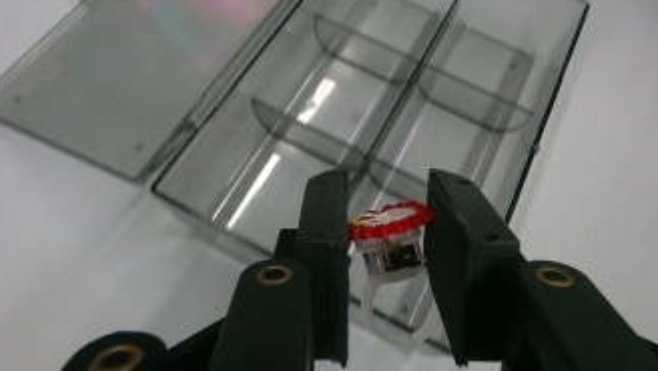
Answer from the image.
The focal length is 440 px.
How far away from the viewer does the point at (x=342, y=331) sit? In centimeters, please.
8.1

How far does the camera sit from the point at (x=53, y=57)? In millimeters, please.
238

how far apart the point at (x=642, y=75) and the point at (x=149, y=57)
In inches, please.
11.2

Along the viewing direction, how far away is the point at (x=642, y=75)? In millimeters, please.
248

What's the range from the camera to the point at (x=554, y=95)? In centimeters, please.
18.9

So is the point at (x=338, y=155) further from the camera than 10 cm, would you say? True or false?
True.

